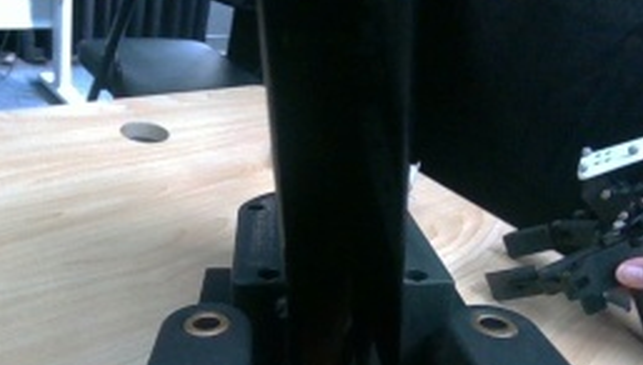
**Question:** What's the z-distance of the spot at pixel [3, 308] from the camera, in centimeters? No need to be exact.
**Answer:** Approximately 30 centimeters

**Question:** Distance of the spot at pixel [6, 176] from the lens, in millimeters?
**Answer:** Approximately 424 millimeters

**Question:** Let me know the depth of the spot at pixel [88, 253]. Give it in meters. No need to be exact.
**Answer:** Approximately 0.37 meters

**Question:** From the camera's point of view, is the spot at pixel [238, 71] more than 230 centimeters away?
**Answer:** No

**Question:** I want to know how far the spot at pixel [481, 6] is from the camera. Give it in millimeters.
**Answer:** Approximately 1376 millimeters

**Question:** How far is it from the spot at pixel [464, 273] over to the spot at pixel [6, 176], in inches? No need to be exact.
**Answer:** Approximately 15 inches

